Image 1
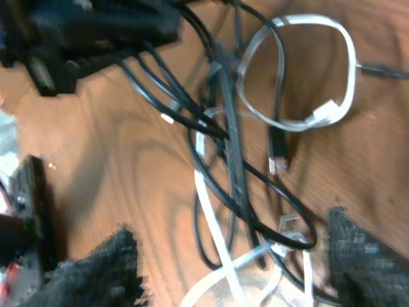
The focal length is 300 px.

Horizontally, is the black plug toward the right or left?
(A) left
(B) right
B
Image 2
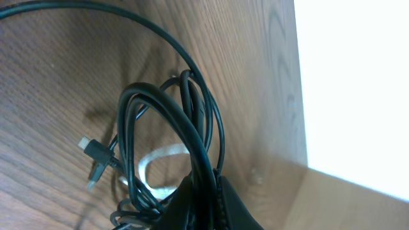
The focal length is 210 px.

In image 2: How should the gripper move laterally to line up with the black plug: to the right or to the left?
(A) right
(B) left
B
